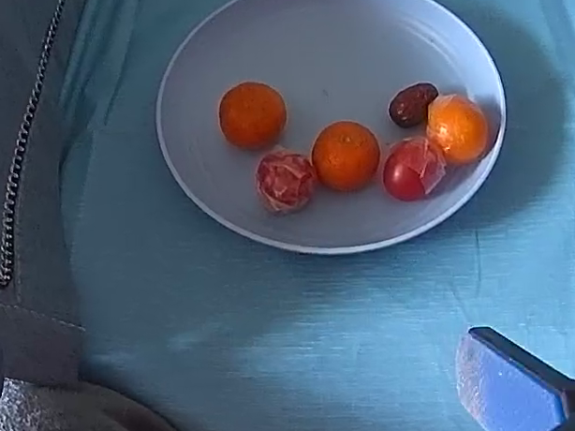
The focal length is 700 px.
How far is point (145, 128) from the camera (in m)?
0.417
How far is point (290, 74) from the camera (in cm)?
42.2
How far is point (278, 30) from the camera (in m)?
0.436
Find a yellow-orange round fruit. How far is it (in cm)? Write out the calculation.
Pixel: (346, 153)
Endpoints: (345, 121), (345, 191)
Apparent size = 191 - 121 = 70 px
Real size ≈ 3.7 cm
Depth = focal length · real size / apparent size = 700 · 3.7 / 70 = 37.0 cm
